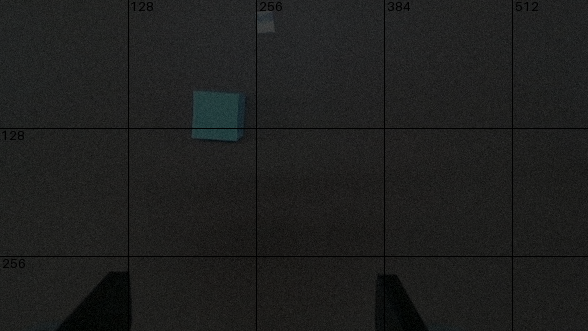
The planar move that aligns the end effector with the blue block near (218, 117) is 7.0 cm left and 3.9 cm up.
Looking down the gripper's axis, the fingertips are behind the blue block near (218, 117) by 37.2 cm.
